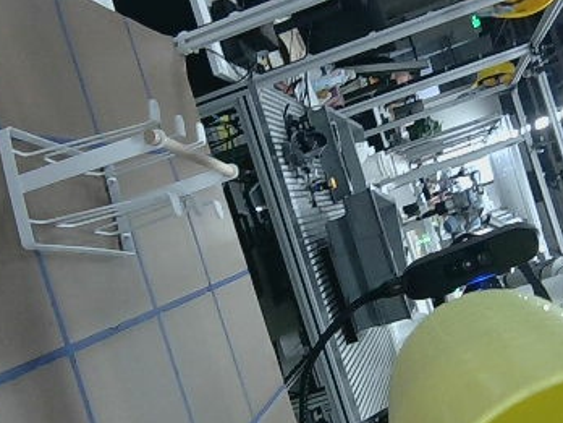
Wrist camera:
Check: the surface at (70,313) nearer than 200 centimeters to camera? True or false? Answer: true
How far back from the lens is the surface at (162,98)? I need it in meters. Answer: 1.353
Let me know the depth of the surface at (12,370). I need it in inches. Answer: 28.4
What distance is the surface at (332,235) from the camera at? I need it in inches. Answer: 86.6
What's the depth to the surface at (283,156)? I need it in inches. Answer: 84.5
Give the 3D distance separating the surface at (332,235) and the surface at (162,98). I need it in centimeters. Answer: 95.9
